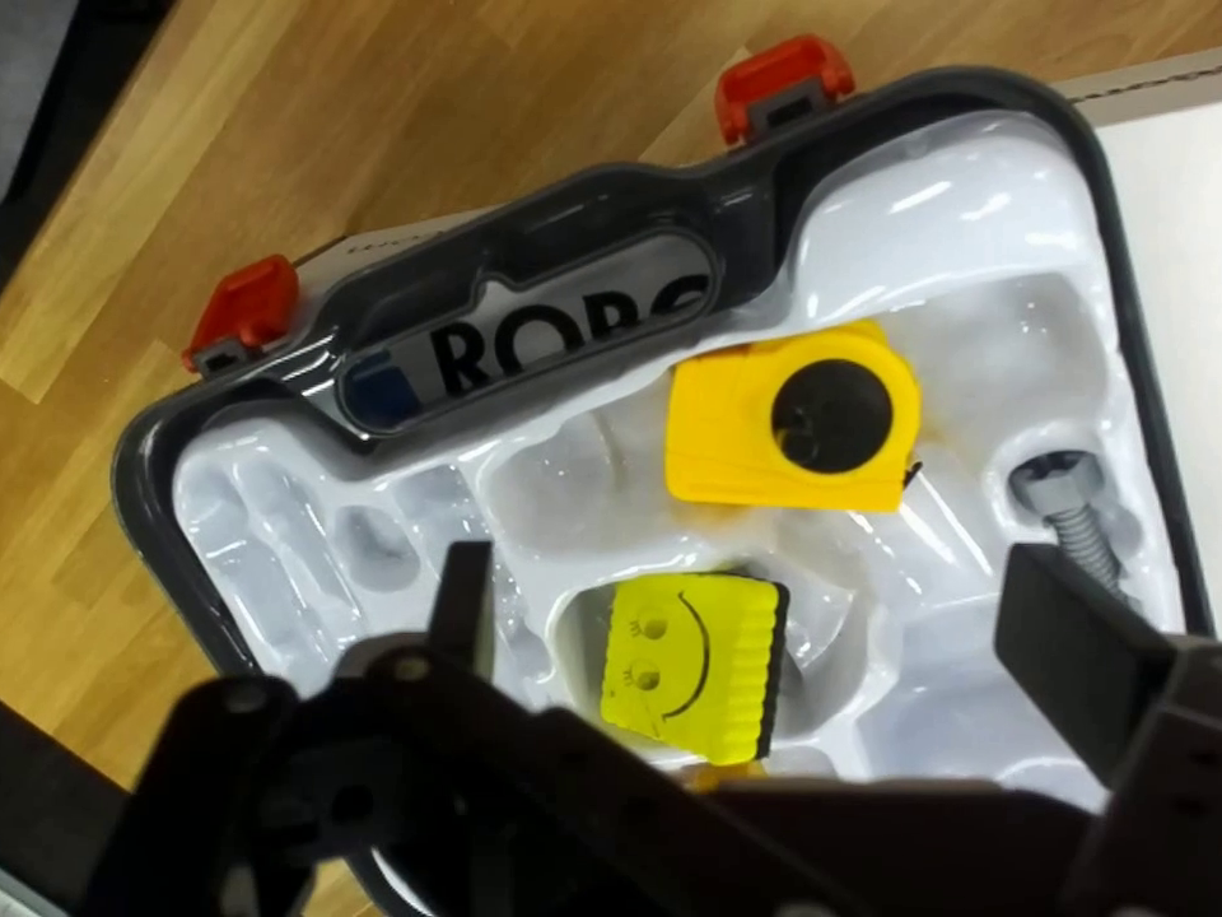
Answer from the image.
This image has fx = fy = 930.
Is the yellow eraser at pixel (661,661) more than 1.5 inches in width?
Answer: Yes.
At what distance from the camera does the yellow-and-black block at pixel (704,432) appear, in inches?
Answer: 9.4
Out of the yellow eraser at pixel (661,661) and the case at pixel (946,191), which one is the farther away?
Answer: yellow eraser
